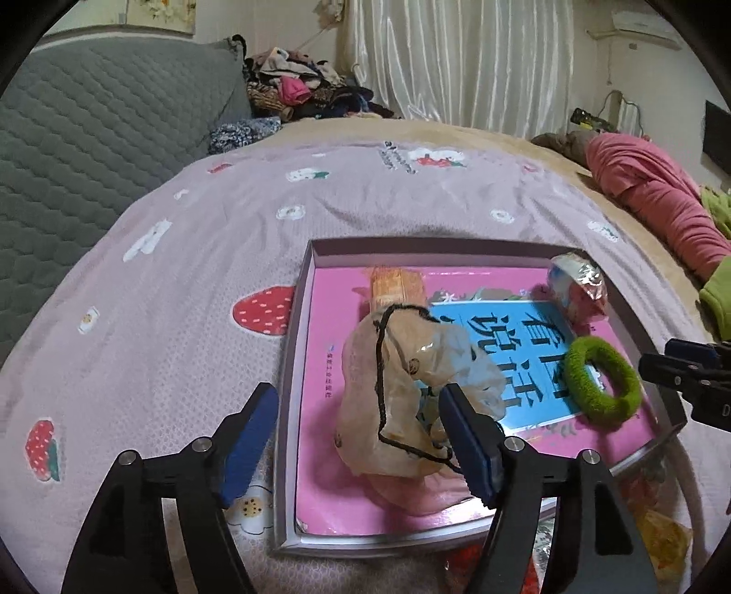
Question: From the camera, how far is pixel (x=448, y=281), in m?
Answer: 0.244 m

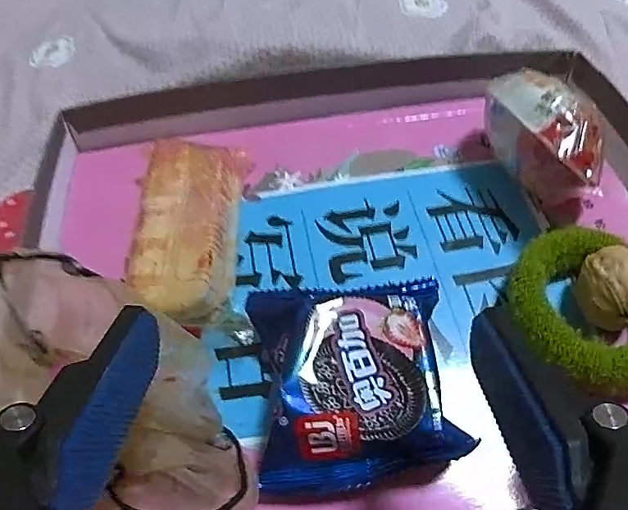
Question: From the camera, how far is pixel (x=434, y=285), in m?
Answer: 0.187 m

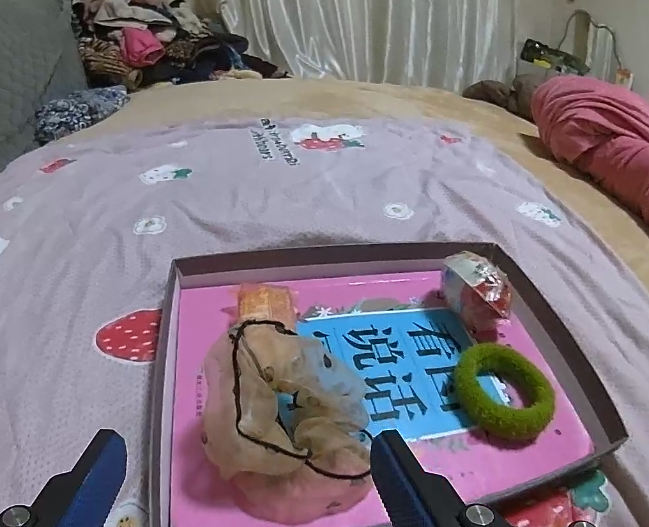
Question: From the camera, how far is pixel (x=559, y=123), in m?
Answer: 0.758 m

